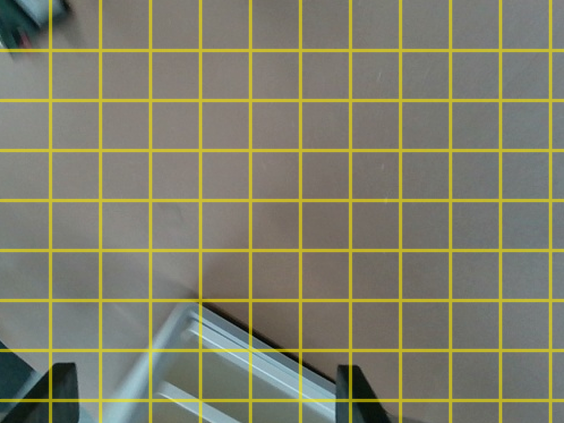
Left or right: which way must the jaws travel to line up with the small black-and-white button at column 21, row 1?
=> left
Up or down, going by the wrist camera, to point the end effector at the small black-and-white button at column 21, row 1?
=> up
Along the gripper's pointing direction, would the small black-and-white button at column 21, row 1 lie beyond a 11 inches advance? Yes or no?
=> no
